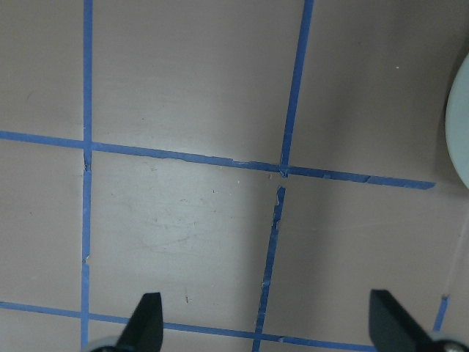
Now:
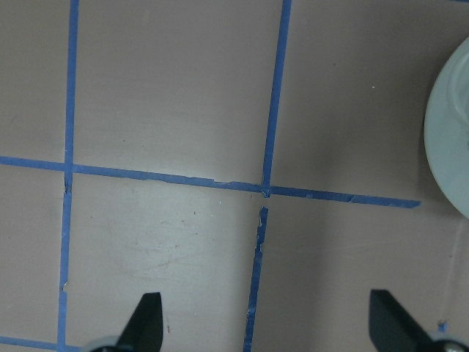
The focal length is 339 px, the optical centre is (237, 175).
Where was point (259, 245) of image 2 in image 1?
[276, 222]
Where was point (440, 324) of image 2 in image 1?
[443, 297]
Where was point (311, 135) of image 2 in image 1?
[331, 116]
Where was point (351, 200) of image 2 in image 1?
[367, 181]
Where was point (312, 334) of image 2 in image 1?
[323, 305]
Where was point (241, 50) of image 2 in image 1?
[263, 27]
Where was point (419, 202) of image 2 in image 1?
[434, 184]
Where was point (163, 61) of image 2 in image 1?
[183, 38]
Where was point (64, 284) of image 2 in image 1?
[87, 258]
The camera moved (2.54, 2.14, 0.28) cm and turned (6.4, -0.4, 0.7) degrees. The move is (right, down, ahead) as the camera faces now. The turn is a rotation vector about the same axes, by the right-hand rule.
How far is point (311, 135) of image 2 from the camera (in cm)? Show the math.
Same point in image 1: (331, 116)
Lens distortion: small
With the camera's turn undone = (331, 116) rotated by (-6.4, 0.4, -0.7) degrees = (332, 153)
Parallax in x = 332 - 311 = 21 px
Pixels from centre = 332 - 237 = 95 px
Depth = (focal length * move right - pixels from centre * move ahead) / parallax = (339 * 2.54 - 95 * 0.28) / 21 = (861.06 - 26.6) / 21 = 834.46 / 21 = 39.7 cm
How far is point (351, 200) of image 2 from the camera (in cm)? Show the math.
Same point in image 1: (367, 181)
Lens distortion: small
With the camera's turn undone = (367, 181) rotated by (-6.4, 0.4, -0.7) degrees = (371, 218)
Parallax in x = 371 - 351 = 20 px
Pixels from centre = 371 - 237 = 134 px
Depth = (focal length * move right - pixels from centre * move ahead) / parallax = (339 * 2.54 - 134 * 0.28) / 20 = (861.06 - 37.52) / 20 = 823.54 / 20 = 41.2 cm
